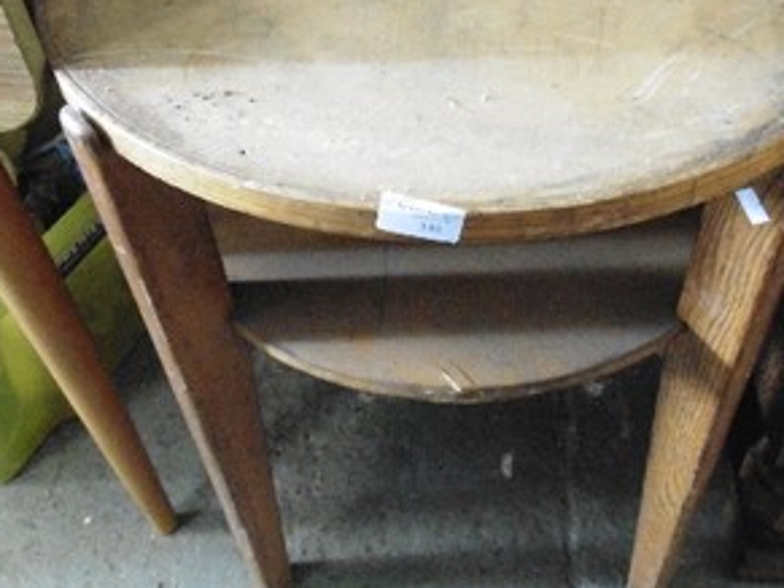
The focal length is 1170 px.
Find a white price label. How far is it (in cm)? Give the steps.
Location: (418, 217)
Endpoints: (378, 209), (462, 225)
Size in the image = √((462 − 378)² + (225 − 209)²) = 86 px
Physical size ≈ 5.0 cm
Distance from the camera = focal length × physical size ÷ size in the image = 1170 × 5.0 ÷ 86 = 68.0 cm
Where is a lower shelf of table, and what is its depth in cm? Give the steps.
Location: (459, 306)
Endpoints: (238, 306), (674, 306)
Size in the image = 674 − 238 = 436 px
Physical size ≈ 35.4 cm
Distance from the camera = focal length × physical size ÷ size in the image = 1170 × 35.4 ÷ 436 = 95.0 cm
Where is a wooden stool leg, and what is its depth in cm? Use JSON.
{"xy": [720, 351], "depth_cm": 88.7}
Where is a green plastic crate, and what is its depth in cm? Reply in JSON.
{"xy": [14, 362], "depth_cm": 123.5}
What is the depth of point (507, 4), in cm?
82.9
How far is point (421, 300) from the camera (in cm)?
95.7
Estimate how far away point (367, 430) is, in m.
1.371
